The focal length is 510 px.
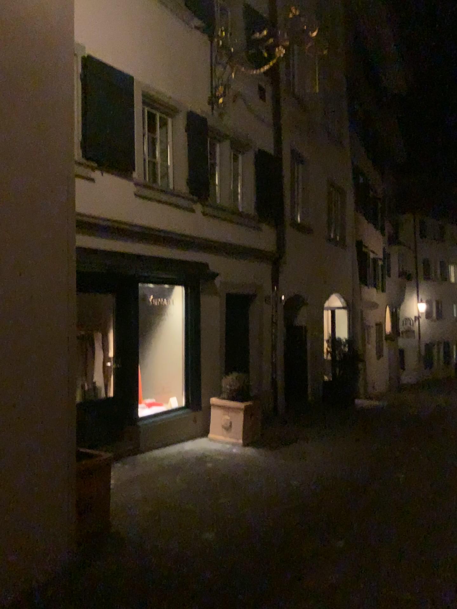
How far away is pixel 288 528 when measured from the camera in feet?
13.2

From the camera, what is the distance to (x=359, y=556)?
3.55m

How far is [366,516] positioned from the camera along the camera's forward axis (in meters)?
4.28

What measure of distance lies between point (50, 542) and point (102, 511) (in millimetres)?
1063

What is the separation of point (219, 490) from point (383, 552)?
5.68ft

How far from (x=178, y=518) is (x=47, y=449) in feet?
5.25

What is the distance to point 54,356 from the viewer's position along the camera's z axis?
119 inches

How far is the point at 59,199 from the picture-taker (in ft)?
10.0

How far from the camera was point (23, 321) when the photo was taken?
2826 millimetres

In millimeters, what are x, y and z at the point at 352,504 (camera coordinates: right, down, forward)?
(1116, 1849, 4566)

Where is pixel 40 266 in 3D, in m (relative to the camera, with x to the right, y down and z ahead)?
(-1.08, -0.18, 2.94)

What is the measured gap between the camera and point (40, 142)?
2.95 meters

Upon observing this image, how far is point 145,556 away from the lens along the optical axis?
11.2ft

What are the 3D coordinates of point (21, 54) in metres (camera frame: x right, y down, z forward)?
(-1.15, -1.36, 2.84)

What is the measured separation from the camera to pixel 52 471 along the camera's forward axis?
3014 millimetres
